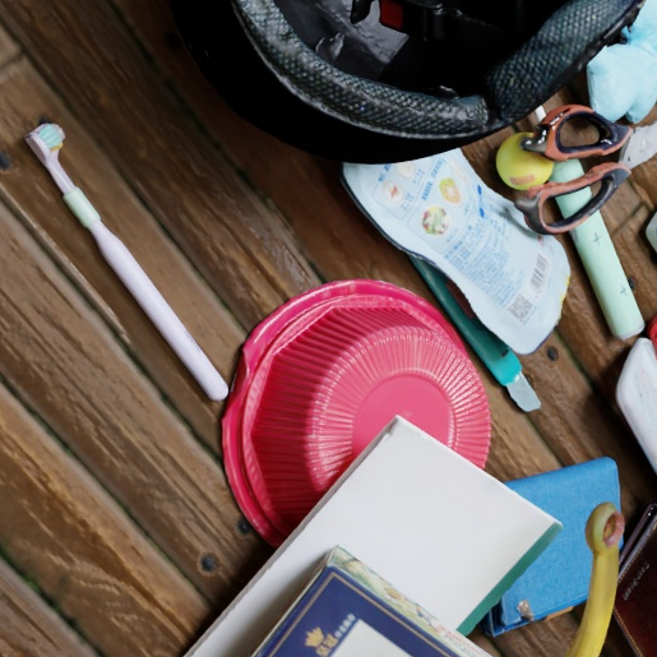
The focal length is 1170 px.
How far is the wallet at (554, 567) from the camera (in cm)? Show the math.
Opposite edges: (612, 459), (487, 635)
True size ≈ 15.5 cm
Size in pixels = √((612 − 487)² + (635 − 459)²) = 216 px
Depth = focal length × true size ÷ size in pixels = 1170 × 15.5 ÷ 216 = 84.0 cm
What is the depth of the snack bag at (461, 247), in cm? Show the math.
Opposite edges: (346, 163), (540, 346)
True size ≈ 17.9 cm
Size in pixels = √((540 − 346)² + (346 − 163)²) = 267 px
Depth = focal length × true size ÷ size in pixels = 1170 × 17.9 ÷ 267 = 78.4 cm
